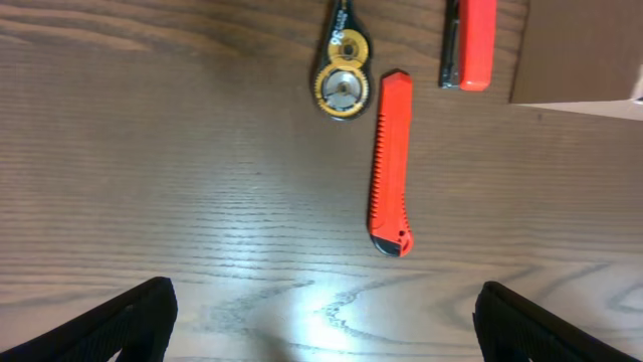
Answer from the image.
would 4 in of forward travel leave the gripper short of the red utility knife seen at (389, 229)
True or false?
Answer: True.
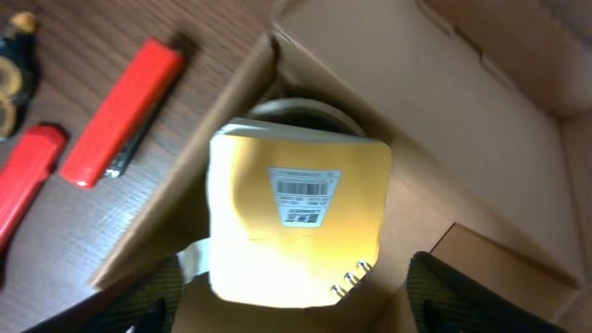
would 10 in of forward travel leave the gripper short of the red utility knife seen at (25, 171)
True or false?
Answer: False.
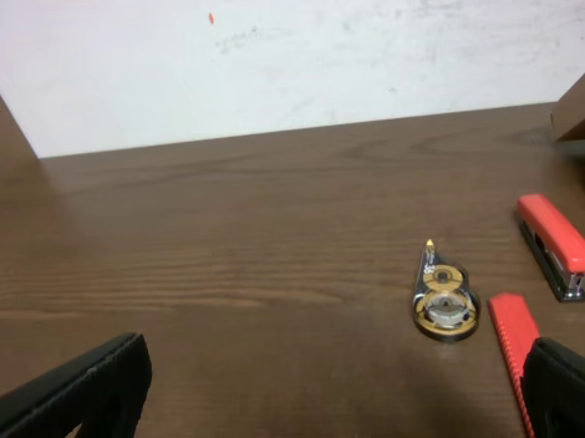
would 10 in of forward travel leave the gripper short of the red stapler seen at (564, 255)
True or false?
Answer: False.
